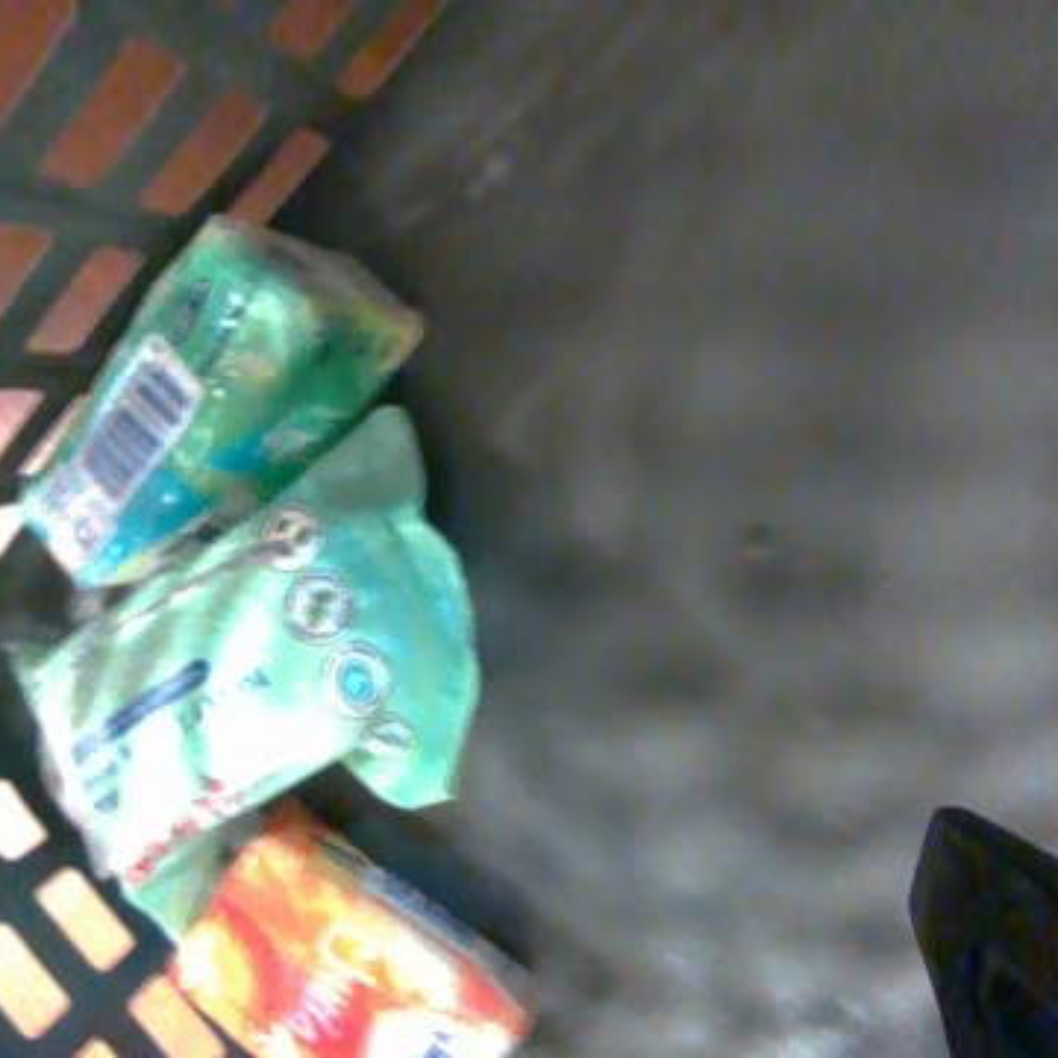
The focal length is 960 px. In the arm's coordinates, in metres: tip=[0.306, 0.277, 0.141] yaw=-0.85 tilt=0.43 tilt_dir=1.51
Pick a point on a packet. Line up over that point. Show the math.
Packet: at (260, 351)
Going straight down, the gripper lands at: (611, 607)
Offset right in the picture ≈ -0.059 m
Offset up in the picture ≈ 0.054 m
Picture right, in the arm's axes = (cos(yaw), sin(yaw)) = (cos(-0.85), sin(-0.85)) = (0.660, -0.751)
Picture up, in the arm's axes = (-sin(yaw), cos(yaw)) = (0.751, 0.660)
Move = offset right * picture right + offset up * picture up = -0.059 * (0.660, -0.751) + 0.054 * (0.751, 0.660) = (0.002, 0.080) m
New position = tip + move = (0.306, 0.277) + (0.002, 0.080) = (0.308, 0.357) m
Length of the move = sqrt(0.002^2 + 0.080^2) = 0.080 m
Lined up already (within 0.02 m)? 0.080 >= 0.02, so no
